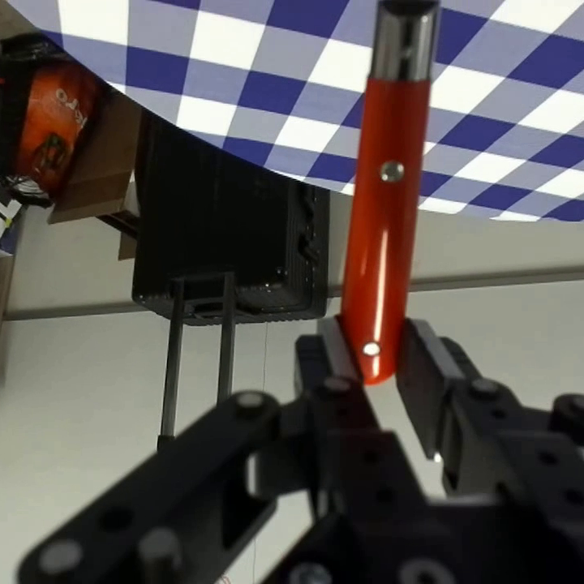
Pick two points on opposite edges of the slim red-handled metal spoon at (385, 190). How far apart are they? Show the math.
Real size ≈ 1.6 cm
Opposite edges: (354, 187), (419, 194)
Apparent size = sqrt((419 - 354)^2 + (194 - 187)^2) = 65 px
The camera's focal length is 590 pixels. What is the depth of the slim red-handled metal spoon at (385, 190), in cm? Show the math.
Depth = focal length * real size / apparent size = 590 * 1.6 / 65 = 14.5 cm
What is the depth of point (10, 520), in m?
1.719
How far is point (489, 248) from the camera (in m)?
1.306
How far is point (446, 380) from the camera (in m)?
0.135
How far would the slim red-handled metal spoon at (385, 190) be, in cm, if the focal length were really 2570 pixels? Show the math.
Depth = focal length * real size / apparent size = 2570 * 1.6 / 65 = 63.3 cm
